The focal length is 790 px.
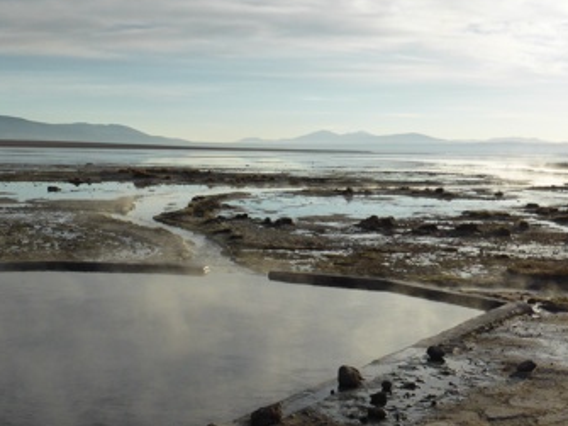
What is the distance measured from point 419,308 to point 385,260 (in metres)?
4.97

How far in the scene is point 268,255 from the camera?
18.0m

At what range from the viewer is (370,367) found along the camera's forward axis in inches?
329

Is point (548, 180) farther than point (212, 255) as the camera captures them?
Yes

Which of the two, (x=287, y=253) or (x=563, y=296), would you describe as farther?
(x=287, y=253)

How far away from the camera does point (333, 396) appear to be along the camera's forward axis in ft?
24.2

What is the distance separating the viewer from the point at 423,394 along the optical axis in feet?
24.5

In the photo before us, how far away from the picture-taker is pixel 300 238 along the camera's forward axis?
21.3 m

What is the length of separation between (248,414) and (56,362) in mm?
2910

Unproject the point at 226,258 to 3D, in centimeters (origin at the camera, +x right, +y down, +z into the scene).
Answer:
(-126, 98, 1725)

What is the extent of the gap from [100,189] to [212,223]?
58.2ft

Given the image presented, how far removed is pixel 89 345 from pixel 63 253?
806cm

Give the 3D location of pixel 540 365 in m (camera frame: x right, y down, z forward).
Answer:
(2.63, 1.56, 8.51)

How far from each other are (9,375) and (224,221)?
16.5 m

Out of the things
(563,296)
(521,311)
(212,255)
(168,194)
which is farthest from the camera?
(168,194)

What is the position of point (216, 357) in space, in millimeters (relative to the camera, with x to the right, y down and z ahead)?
(-793, 1655, 9295)

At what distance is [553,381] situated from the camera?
7.86 m

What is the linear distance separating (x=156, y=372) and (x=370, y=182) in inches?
1765

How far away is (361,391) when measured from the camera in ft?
24.6

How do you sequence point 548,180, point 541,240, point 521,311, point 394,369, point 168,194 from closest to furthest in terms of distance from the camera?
point 394,369 → point 521,311 → point 541,240 → point 168,194 → point 548,180

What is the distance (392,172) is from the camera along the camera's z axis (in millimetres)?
72274

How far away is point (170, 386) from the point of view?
810 centimetres
